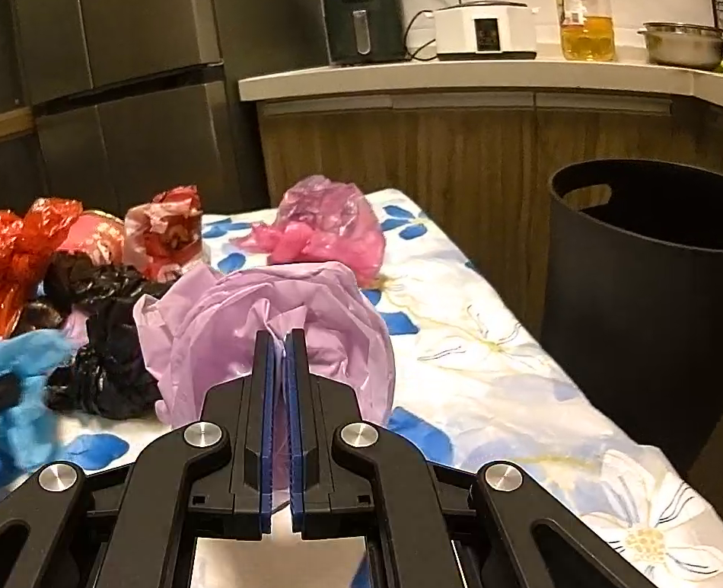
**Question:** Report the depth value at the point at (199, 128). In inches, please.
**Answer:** 35.1 in

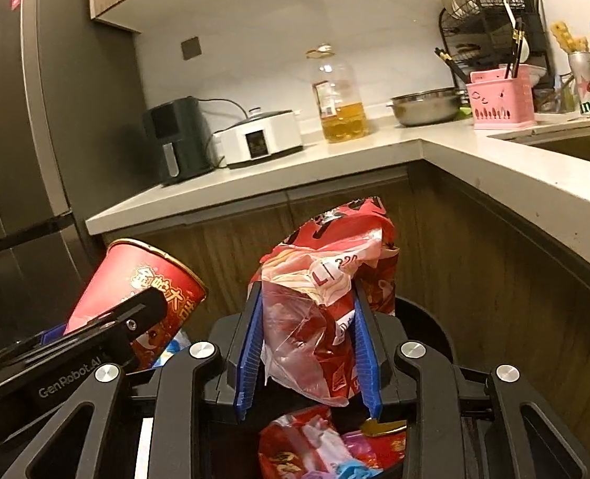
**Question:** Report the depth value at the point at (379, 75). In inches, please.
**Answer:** 43.3 in

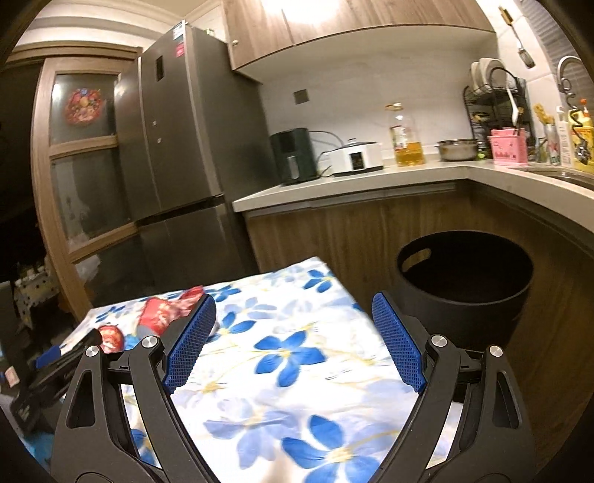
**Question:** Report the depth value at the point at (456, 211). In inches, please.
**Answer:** 27.3 in

